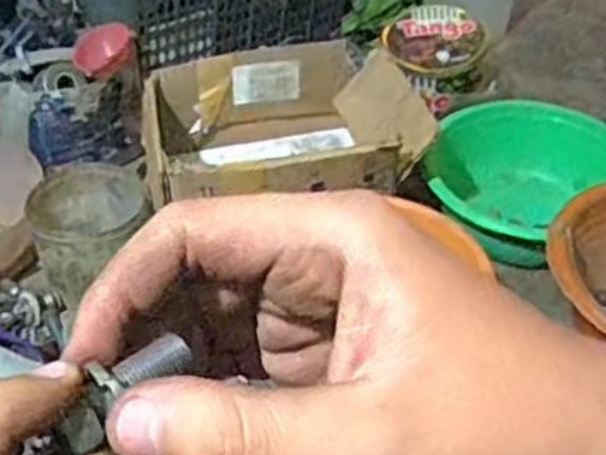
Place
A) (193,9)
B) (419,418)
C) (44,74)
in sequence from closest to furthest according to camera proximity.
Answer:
(419,418) < (44,74) < (193,9)

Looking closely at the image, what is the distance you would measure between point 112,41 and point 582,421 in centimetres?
100.5

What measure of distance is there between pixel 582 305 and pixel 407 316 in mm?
685

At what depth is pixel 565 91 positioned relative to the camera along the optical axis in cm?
135.9

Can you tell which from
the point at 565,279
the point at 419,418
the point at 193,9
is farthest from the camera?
the point at 193,9

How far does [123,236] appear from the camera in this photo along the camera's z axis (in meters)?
0.968

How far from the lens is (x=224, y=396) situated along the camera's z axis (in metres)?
0.195

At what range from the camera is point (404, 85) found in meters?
1.047

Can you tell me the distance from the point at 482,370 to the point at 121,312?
0.090m

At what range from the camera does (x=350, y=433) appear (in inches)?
7.65

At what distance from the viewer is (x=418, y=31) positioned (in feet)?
3.945

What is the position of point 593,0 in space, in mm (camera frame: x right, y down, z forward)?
(478, -374, 1459)

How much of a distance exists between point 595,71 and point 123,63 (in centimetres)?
72.2

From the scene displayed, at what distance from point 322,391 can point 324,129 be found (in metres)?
0.962

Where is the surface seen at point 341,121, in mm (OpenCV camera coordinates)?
(51, -140, 1139)

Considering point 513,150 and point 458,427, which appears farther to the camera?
point 513,150

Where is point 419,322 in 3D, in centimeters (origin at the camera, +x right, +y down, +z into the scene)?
(2.8, 2.3, 21.0)

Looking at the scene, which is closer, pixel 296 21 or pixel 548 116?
pixel 548 116

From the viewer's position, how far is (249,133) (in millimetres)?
1134

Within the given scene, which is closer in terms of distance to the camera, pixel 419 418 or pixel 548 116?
pixel 419 418

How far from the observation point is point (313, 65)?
3.641 ft

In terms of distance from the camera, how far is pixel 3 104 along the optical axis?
3.530ft

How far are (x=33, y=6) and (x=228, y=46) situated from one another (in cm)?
29.1
